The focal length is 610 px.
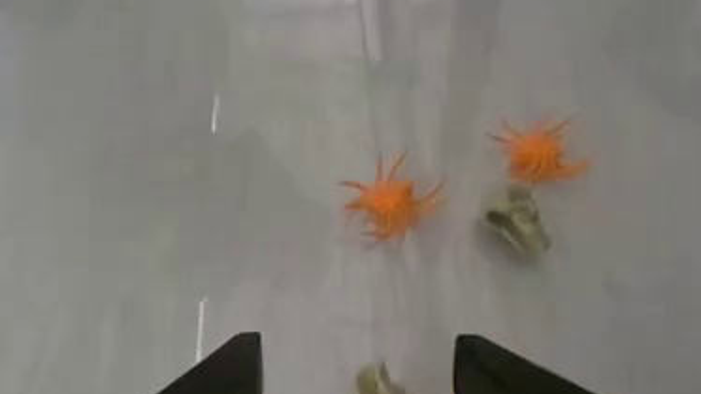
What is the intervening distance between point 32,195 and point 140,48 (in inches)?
3.02

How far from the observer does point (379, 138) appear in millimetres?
217

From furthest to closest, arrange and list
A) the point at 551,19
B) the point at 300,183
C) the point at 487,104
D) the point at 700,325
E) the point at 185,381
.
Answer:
the point at 551,19, the point at 487,104, the point at 300,183, the point at 700,325, the point at 185,381

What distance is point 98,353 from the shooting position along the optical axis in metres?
0.169

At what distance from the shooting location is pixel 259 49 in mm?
244

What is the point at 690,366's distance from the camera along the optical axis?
6.66 inches

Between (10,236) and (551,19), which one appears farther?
(551,19)

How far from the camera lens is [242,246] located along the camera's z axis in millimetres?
191

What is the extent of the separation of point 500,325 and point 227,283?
0.081m

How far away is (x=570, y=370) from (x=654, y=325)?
3.0 cm

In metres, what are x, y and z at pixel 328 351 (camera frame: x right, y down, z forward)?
(-0.006, 0.044, 0.170)

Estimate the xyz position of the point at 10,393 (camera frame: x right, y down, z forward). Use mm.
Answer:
(-97, 55, 161)

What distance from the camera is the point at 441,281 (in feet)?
0.603

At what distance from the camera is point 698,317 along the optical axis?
7.00 inches

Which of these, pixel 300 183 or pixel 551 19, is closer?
pixel 300 183

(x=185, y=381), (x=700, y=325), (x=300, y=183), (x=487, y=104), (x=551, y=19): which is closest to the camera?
(x=185, y=381)

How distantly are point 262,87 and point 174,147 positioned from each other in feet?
0.136

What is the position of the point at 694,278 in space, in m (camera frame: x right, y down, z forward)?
(0.101, 0.024, 0.186)

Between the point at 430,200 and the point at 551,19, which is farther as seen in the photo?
the point at 551,19

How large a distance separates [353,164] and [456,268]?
0.051 m

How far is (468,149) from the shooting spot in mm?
214

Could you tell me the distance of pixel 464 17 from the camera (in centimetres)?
25.5

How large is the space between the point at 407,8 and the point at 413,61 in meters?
0.031
